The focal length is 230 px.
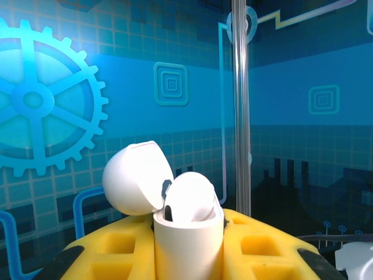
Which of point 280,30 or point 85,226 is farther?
point 280,30

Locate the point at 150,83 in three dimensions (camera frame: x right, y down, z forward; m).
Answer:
(-0.093, -0.146, 0.588)

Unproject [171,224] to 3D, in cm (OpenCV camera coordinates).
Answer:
(-0.4, 2.2, 6.0)

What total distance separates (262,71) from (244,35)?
0.451ft

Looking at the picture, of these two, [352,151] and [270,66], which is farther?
[270,66]

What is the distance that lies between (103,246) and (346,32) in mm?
699

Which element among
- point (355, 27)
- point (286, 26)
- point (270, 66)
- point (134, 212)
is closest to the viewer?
point (134, 212)

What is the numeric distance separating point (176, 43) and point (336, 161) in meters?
0.536

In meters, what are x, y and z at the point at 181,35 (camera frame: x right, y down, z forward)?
(-0.016, -0.296, 0.641)

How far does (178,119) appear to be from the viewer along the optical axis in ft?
2.125

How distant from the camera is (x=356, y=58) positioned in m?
0.536

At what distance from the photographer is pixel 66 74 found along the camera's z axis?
0.464 metres

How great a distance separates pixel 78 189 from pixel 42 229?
0.097 metres

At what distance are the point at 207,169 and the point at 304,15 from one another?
1.705ft

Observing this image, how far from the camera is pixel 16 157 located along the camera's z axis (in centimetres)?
41.6

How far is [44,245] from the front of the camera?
44.9cm

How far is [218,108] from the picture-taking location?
2.454 feet

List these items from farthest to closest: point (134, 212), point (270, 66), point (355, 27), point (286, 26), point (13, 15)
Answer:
point (270, 66) > point (286, 26) > point (355, 27) > point (13, 15) > point (134, 212)

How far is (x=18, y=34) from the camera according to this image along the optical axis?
41.2 cm

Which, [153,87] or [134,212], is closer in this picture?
[134,212]

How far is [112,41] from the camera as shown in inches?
20.51

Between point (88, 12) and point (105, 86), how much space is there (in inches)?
6.21

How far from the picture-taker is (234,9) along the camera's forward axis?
2.453 feet
